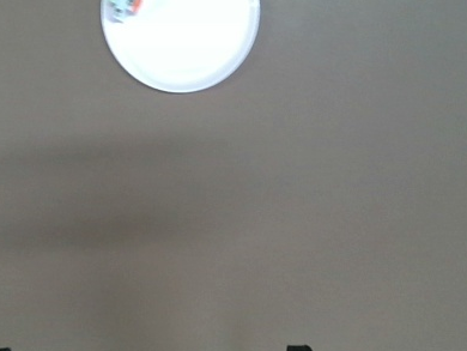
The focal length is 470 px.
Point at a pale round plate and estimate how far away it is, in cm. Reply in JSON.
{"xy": [192, 34], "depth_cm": 56.1}
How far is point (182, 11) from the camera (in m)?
0.55
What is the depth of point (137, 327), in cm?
67.2
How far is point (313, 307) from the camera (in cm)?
65.4
